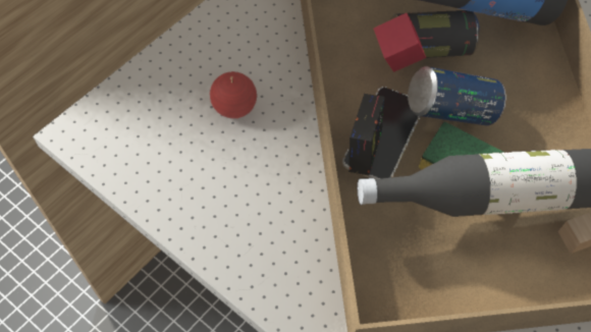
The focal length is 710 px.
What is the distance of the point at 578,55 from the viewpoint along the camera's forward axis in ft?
3.38

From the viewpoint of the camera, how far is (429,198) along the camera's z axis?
84.2 cm

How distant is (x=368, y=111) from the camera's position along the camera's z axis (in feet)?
2.99

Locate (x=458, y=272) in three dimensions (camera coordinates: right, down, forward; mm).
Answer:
(207, 136, 888)

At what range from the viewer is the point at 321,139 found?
96.8cm

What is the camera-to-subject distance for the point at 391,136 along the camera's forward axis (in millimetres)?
978

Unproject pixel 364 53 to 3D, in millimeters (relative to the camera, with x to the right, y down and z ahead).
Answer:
(103, -168, 1061)

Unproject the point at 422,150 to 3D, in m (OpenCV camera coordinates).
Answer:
(0.177, -0.022, 0.978)

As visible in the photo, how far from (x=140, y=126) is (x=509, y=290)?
0.54m

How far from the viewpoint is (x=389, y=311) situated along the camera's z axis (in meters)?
0.86

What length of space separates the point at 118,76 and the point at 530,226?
61.1cm

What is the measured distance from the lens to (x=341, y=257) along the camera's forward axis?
84.8 cm

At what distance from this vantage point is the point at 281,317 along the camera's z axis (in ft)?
2.81

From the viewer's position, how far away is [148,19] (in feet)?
4.17
